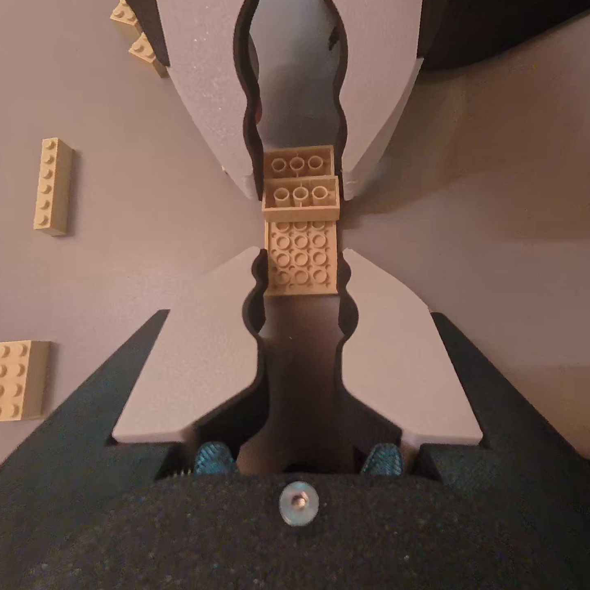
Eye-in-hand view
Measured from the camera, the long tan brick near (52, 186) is 16.0 centimetres away.
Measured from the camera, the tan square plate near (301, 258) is 14.5 centimetres away.
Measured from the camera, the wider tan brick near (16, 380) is 14.5 centimetres away.
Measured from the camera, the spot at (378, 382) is 7.4 centimetres away.
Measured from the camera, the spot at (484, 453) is 6.1 centimetres away.
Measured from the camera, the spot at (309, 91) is 16.4 centimetres away.
